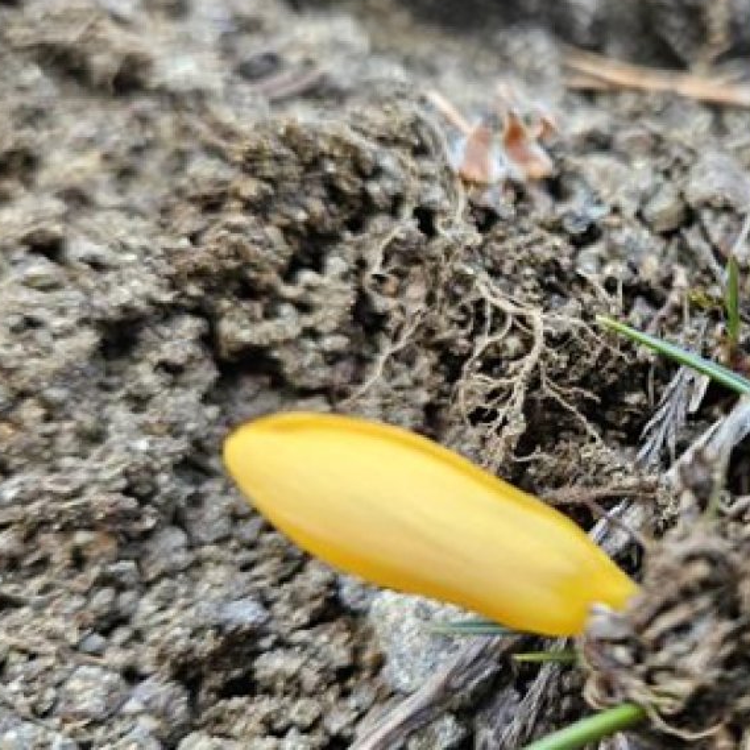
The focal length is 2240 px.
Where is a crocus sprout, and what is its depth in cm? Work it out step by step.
Location: (422, 521)
Edges: (230, 440), (624, 603)
Span in pixels = √((624 − 230)² + (603 − 440)²) = 426 px
Actual span ≈ 3.3 cm
Distance from the camera = focal length × actual span ÷ span in pixels = 2240 × 3.3 ÷ 426 = 17.4 cm
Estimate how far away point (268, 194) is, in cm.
22.8
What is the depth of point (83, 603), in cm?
20.9
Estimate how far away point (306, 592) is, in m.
0.213
